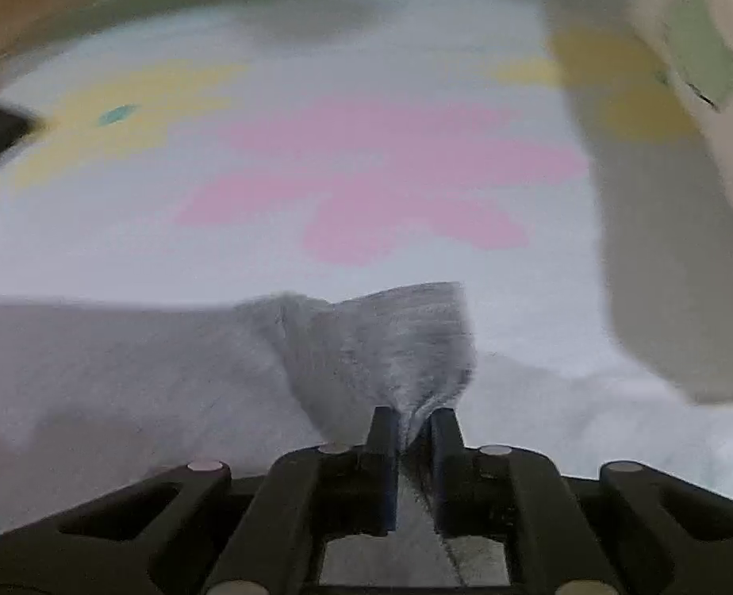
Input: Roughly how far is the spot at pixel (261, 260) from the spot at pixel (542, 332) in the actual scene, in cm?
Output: Around 20.4 cm.
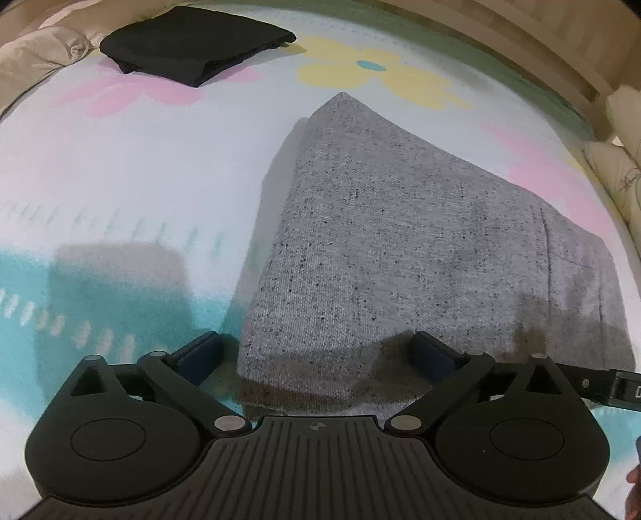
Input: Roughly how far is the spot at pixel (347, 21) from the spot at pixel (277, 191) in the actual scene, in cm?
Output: Around 61.6 cm.
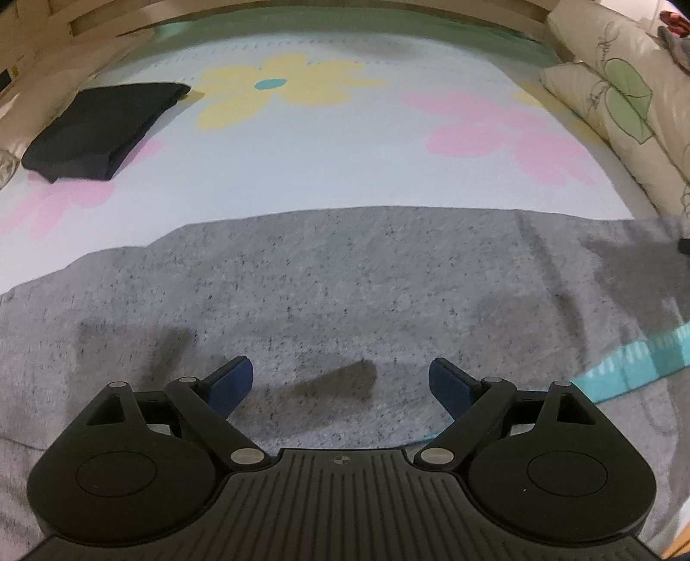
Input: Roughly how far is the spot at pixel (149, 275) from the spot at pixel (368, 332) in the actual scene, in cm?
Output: Around 17.2 cm.
